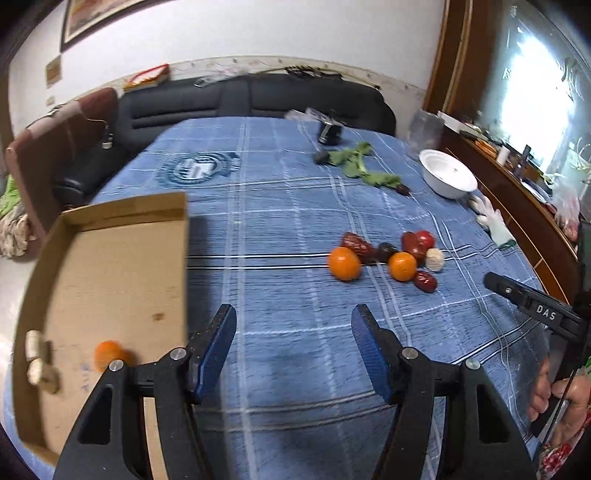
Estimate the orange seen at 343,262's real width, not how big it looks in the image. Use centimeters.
approx. 3.7 cm

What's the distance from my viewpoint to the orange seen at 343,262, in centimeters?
approx. 21.7 cm

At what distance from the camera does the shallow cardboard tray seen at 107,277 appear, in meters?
approx. 0.182 m

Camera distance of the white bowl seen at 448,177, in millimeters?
approx. 432 mm

